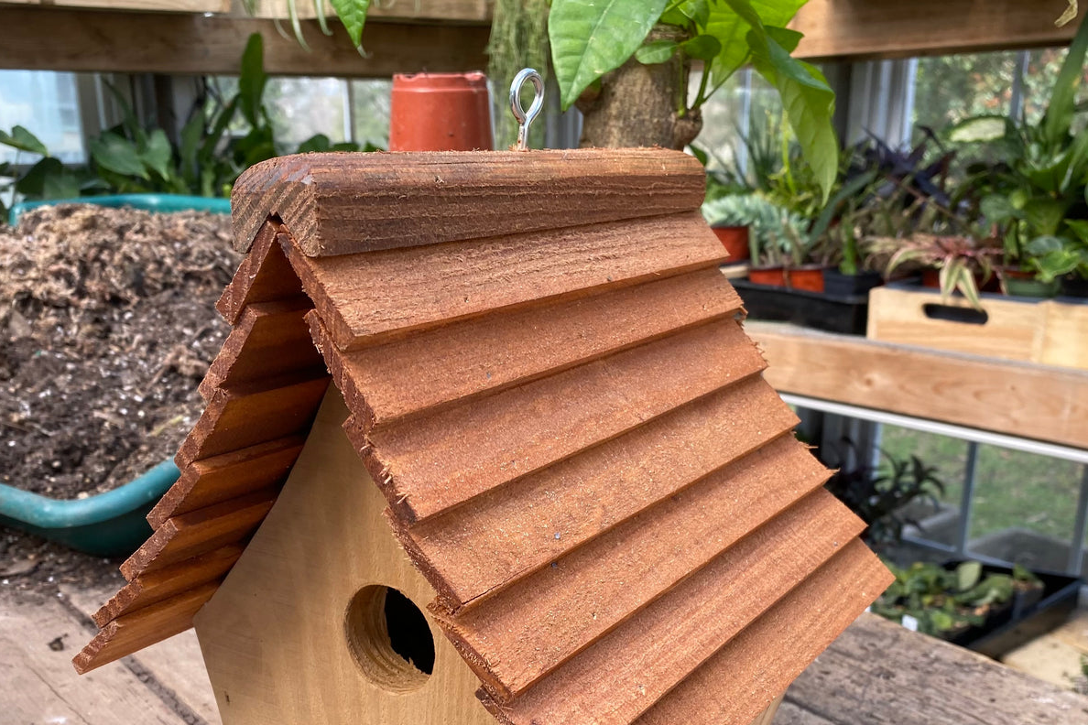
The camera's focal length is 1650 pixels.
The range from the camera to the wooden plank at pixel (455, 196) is 0.478 m.
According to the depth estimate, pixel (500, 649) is 0.452 m from the camera.
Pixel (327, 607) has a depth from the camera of 0.526 m.
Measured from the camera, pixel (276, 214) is 0.440 m away.
